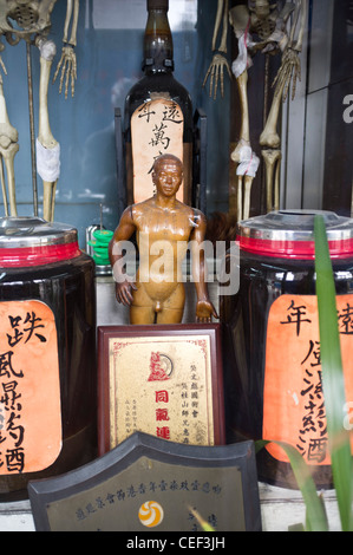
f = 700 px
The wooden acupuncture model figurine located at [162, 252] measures 6.7 inches across.
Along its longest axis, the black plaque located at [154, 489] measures 12.2 inches.
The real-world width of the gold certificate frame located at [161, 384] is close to 7.7 inches.
